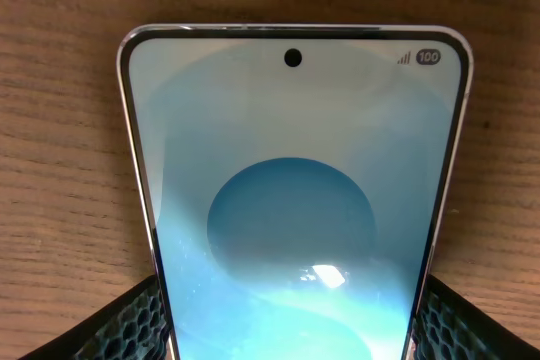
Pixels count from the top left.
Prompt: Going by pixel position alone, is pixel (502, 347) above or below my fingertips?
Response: below

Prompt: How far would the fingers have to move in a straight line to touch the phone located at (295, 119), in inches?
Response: 2.1 inches

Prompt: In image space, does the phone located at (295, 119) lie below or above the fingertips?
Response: above

